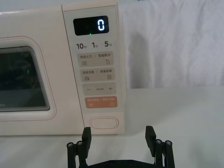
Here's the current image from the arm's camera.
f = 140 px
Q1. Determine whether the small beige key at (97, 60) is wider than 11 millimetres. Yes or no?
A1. Yes.

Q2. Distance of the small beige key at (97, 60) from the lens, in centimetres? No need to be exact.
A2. 22 centimetres.

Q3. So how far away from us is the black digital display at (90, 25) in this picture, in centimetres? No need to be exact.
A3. 20 centimetres.

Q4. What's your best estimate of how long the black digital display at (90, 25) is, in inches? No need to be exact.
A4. 2 inches.

